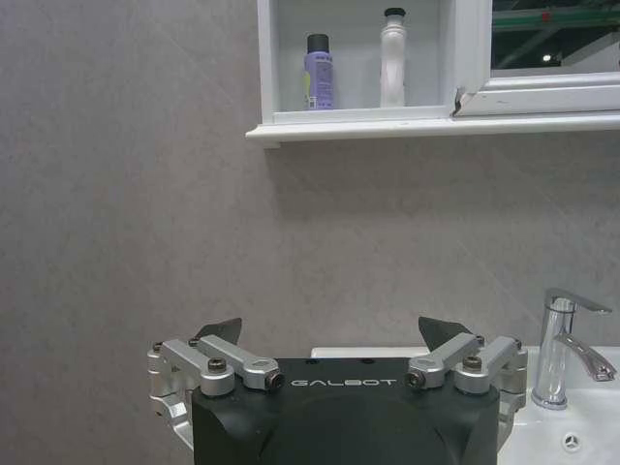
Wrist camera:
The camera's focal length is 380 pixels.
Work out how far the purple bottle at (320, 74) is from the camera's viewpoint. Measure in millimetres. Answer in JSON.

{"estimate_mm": 565}

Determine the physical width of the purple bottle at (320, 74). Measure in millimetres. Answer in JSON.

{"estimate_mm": 41}

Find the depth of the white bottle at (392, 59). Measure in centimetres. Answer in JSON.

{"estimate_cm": 54.6}

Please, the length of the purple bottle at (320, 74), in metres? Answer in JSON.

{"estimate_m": 0.112}

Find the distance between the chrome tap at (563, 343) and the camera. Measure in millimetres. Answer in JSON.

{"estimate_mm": 559}

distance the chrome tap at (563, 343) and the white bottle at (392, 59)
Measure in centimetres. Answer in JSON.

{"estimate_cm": 48.7}

